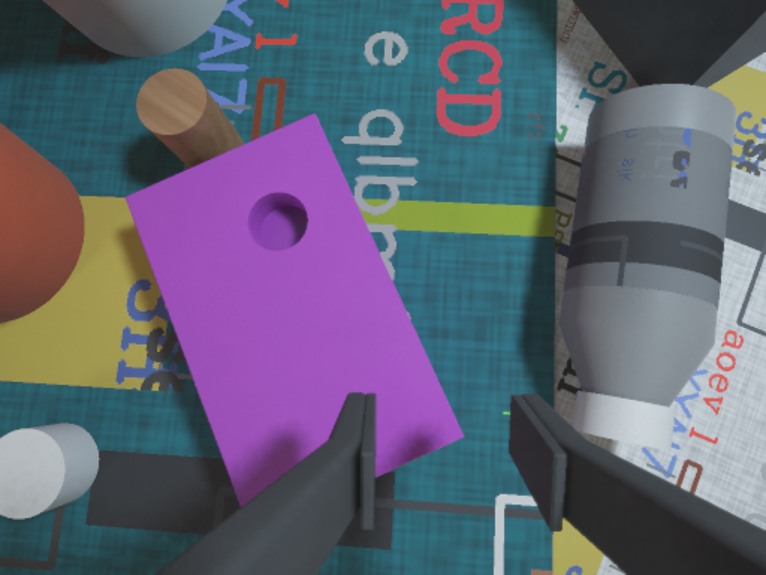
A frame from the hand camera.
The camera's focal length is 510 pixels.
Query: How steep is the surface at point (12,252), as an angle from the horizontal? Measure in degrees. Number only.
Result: 84
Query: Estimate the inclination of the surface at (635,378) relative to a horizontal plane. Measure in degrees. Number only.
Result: 29
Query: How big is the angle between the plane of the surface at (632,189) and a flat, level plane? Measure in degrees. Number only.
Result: 34
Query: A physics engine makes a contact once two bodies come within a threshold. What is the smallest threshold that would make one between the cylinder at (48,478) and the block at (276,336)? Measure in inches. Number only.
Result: 2.3
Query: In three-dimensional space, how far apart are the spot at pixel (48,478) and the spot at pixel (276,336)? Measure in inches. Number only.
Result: 3.8
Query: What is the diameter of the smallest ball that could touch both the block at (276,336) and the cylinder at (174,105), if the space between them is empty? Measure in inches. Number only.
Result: 0.3
